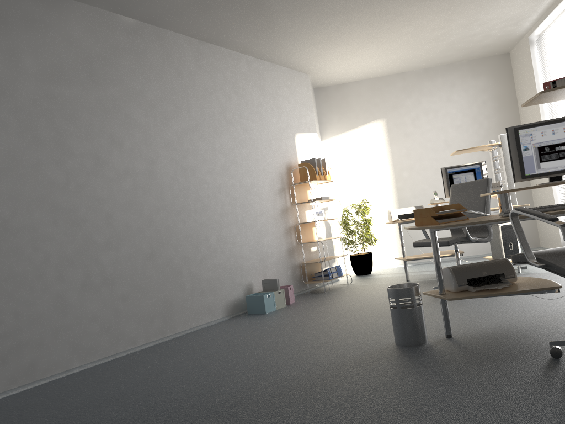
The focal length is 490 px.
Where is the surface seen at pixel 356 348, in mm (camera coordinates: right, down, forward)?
(486, 897, 3226)

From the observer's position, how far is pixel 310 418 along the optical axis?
2162 millimetres

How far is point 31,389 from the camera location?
3348mm

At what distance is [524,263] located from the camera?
249 centimetres

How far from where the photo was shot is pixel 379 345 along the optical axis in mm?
3211

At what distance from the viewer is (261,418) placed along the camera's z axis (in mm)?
2250

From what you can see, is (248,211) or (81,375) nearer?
(81,375)

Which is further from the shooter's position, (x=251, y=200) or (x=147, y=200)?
(x=251, y=200)

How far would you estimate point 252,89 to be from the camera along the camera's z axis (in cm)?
595

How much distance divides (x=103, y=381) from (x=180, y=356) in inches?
23.3

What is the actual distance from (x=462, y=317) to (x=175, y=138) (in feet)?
10.1

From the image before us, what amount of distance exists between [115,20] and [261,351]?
318cm

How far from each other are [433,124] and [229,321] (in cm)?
461

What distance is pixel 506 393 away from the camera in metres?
2.13

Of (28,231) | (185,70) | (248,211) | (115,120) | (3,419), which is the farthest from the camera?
(248,211)

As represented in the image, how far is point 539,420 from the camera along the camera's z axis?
6.03ft

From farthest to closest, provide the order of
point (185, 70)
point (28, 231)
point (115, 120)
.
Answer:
point (185, 70)
point (115, 120)
point (28, 231)

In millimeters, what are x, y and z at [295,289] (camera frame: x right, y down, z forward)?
(162, 961, 6107)

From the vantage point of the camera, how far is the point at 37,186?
3647 mm

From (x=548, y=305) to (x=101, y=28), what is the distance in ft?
14.1

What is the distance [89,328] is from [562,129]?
369cm

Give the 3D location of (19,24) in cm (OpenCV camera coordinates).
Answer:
(-199, -142, 370)

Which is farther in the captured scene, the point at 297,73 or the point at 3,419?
the point at 297,73
